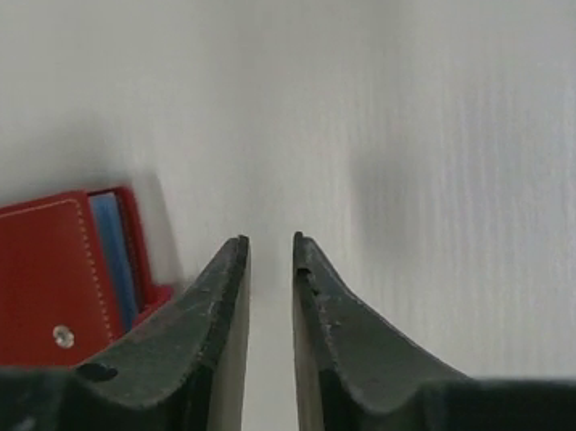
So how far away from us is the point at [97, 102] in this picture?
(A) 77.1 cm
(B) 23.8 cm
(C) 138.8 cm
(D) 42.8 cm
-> B
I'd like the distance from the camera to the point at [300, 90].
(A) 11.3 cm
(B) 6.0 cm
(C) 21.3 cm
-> C
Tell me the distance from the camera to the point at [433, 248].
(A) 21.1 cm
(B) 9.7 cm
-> A
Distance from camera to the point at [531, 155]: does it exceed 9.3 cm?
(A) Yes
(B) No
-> A
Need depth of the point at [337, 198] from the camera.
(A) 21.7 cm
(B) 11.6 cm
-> A
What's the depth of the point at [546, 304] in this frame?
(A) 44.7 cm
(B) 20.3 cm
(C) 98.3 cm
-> B
